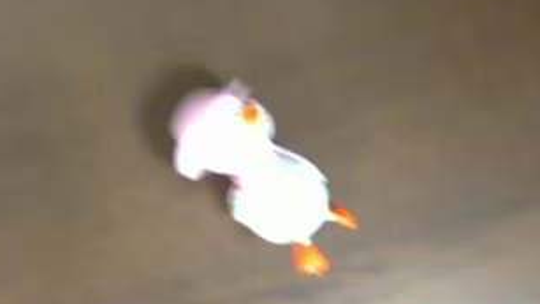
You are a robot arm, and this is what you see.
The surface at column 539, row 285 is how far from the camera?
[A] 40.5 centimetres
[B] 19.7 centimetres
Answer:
[A]
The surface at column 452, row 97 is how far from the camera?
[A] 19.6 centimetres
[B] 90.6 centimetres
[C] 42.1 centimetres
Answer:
[C]
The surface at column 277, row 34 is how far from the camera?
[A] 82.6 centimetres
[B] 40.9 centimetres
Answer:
[B]
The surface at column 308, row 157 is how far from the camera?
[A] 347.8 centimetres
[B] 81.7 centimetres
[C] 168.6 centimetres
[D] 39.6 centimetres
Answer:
[D]
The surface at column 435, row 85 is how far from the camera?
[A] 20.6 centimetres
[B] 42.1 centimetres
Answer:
[B]
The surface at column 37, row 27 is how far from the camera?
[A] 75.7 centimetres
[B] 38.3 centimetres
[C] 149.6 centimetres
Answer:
[B]
